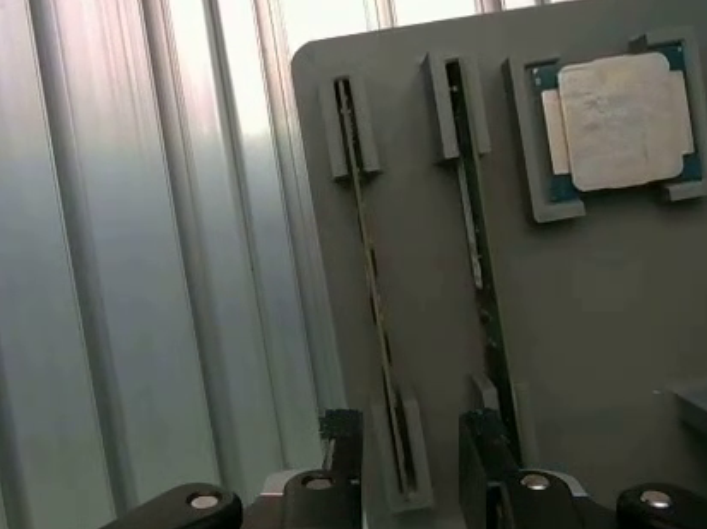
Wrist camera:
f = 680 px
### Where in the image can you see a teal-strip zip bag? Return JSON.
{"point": null}

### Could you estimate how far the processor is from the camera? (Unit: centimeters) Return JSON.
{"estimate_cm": 22.0}

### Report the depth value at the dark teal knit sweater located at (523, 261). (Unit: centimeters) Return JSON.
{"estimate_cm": null}

